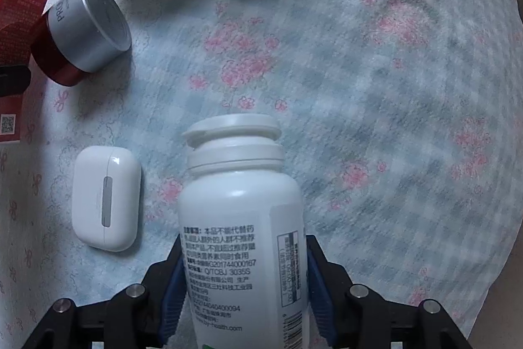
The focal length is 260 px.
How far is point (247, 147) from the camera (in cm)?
8.8
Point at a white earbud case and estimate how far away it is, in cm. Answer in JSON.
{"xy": [106, 197], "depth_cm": 12.4}
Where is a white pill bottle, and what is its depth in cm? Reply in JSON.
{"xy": [244, 246], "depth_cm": 8.0}
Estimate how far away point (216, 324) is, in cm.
8.1
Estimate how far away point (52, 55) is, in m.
0.09
